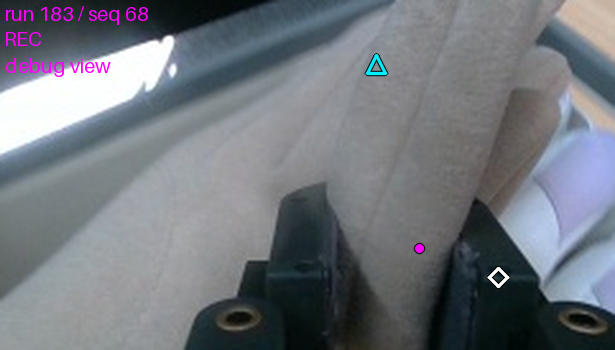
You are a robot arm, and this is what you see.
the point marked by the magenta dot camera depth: 8.8 cm
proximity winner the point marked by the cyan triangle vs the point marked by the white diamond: the point marked by the white diamond
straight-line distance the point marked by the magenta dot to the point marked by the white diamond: 1.7 cm
